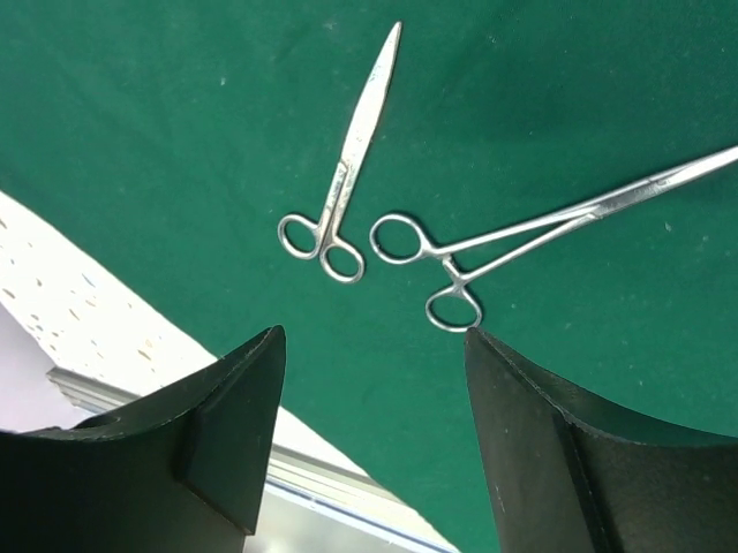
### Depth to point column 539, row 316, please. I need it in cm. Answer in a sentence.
The camera is 21.7 cm from point column 539, row 316.

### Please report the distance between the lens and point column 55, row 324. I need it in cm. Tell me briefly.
Close to 54.7 cm.

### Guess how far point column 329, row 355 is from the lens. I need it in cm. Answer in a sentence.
The depth is 31.7 cm.

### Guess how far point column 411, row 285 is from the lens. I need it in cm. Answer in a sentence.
That's 24.1 cm.

